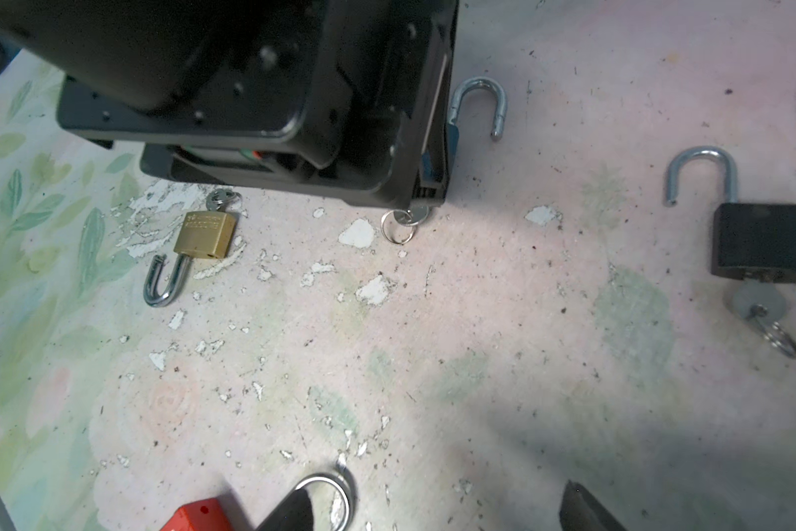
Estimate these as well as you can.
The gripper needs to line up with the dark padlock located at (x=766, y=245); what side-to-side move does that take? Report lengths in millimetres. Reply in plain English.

With respect to the gripper tips, the lateral displacement of the dark padlock located at (x=766, y=245) is 135 millimetres to the right.

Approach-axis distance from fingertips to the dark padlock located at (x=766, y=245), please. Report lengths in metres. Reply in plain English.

Ignoring sideways offset, the dark padlock located at (x=766, y=245) is ahead of the fingertips along the gripper's axis by 0.068 metres.

